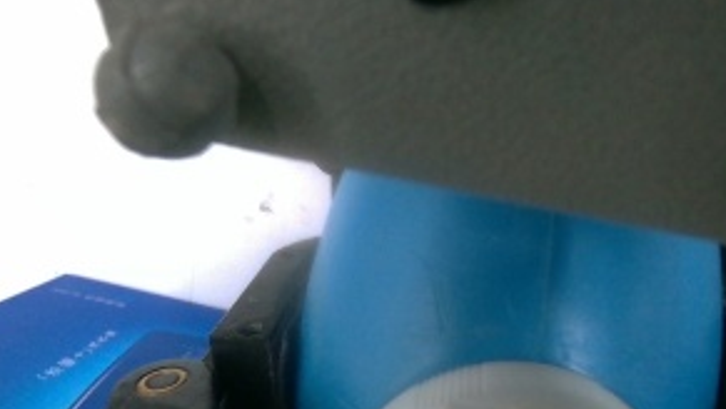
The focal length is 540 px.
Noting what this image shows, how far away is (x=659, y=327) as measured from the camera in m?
0.066

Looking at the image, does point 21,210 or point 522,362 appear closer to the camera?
point 522,362

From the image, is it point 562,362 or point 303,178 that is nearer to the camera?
point 562,362

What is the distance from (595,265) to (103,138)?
0.356 meters

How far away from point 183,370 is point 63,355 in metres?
0.255

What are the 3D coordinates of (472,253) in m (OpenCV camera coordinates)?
(0.014, 0.006, 0.067)

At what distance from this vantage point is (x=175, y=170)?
1.178 feet

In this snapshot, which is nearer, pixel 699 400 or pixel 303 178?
pixel 699 400

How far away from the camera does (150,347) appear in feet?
1.015

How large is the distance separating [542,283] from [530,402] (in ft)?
0.052

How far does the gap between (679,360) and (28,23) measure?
396 millimetres

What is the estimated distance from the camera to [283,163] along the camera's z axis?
34.7 cm

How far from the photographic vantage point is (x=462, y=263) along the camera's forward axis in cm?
6.7

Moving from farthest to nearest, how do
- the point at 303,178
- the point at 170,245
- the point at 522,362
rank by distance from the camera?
the point at 170,245 → the point at 303,178 → the point at 522,362

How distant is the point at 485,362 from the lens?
0.063 meters

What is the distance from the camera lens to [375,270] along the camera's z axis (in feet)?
0.237

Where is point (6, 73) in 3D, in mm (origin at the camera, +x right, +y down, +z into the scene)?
(-217, -80, 364)

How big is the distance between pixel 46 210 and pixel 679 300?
15.75 inches

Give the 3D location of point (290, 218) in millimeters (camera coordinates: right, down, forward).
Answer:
(-45, 9, 354)

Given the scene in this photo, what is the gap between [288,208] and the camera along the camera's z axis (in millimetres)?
352

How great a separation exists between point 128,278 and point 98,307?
0.038 meters

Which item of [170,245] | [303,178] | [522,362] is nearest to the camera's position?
[522,362]

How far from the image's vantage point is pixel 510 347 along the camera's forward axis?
0.063 metres
